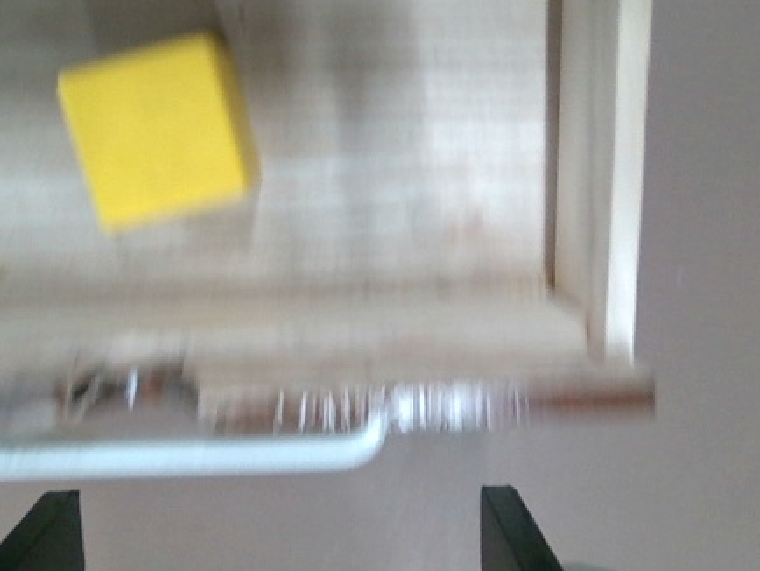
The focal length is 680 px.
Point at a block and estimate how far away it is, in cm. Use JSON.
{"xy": [156, 128], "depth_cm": 20.8}
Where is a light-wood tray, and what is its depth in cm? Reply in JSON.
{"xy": [445, 165], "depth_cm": 26.0}
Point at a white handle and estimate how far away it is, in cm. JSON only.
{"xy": [161, 447], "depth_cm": 25.3}
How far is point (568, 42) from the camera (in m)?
0.239
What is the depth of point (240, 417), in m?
0.211
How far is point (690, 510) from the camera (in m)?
0.406
